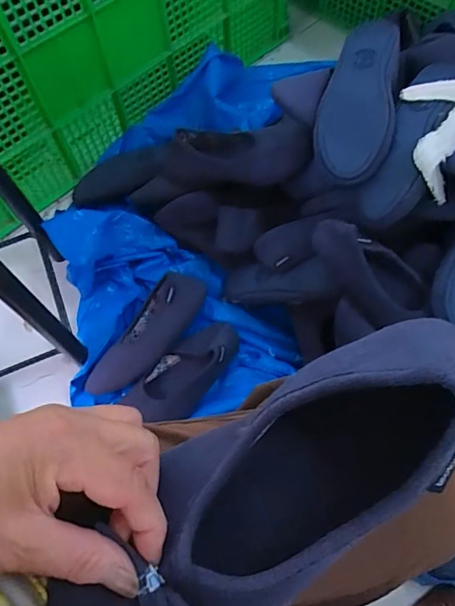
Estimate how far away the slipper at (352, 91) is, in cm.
64.7
